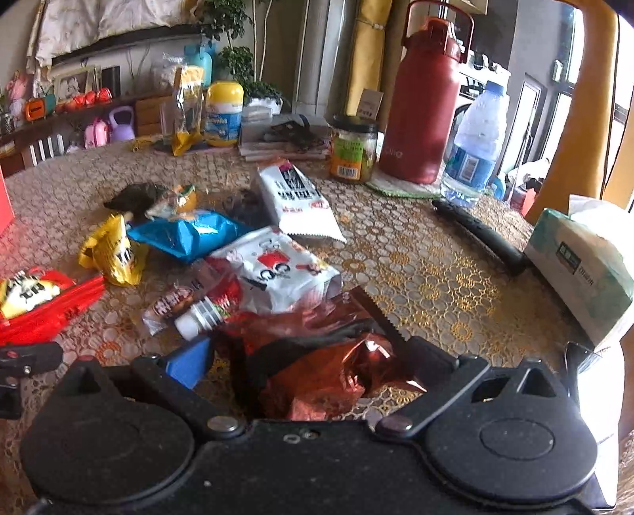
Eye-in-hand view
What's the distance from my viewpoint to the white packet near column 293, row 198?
Approximately 24.9 cm
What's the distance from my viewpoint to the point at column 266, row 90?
Approximately 137.8 cm
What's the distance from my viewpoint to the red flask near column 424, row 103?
Approximately 34.4 cm
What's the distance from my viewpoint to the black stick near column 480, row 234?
Approximately 29.9 cm
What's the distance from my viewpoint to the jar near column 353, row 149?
Approximately 34.8 cm
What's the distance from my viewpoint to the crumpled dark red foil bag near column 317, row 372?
Approximately 11.9 cm
